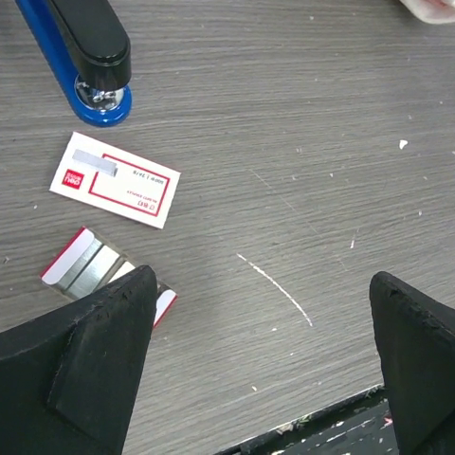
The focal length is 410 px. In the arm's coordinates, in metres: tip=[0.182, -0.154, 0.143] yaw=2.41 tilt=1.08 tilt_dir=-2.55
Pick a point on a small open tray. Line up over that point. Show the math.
Small open tray: pixel (61, 263)
Where the gripper would land: (178, 285)
Gap right in the image ≈ -0.071 m
Gap up in the image ≈ 0.012 m
Image right, in the arm's axes = (cos(yaw), sin(yaw)) = (cos(2.41), sin(2.41)) = (-0.744, 0.668)
Image up, in the arm's axes = (-sin(yaw), cos(yaw)) = (-0.668, -0.744)
Move = gap right * image right + gap up * image up = -0.071 * (-0.744, 0.668) + 0.012 * (-0.668, -0.744) = (0.045, -0.056) m
Goal = tip + move = (0.182, -0.154) + (0.045, -0.056) = (0.227, -0.210) m
Distance to move = sqrt(0.045^2 + (-0.056)^2) = 0.072 m
Lined up to begin with (within 0.02 m)? 0.072 >= 0.02, so no
